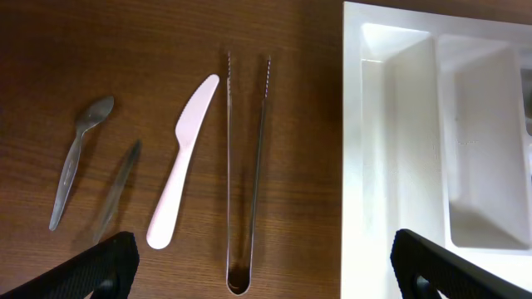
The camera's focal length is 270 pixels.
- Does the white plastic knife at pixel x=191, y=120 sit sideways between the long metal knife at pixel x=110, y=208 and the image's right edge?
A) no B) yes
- B) yes
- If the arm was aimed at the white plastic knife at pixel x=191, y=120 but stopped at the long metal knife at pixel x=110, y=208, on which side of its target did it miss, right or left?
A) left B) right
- A) left
